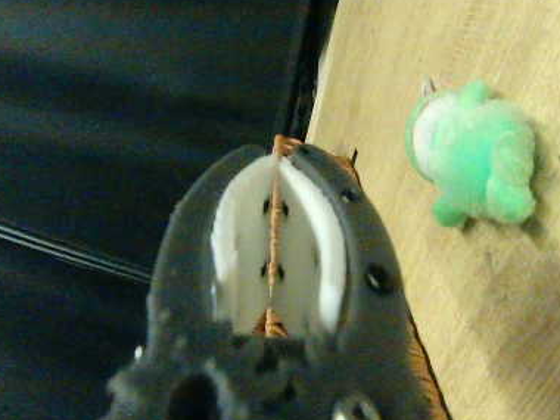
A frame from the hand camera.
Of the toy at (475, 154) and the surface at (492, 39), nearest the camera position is the toy at (475, 154).
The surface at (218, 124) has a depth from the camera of 77.8 cm.
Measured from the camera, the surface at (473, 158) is 13.5 cm away.
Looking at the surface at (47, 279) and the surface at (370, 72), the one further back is the surface at (47, 279).
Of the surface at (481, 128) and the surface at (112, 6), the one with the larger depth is the surface at (112, 6).
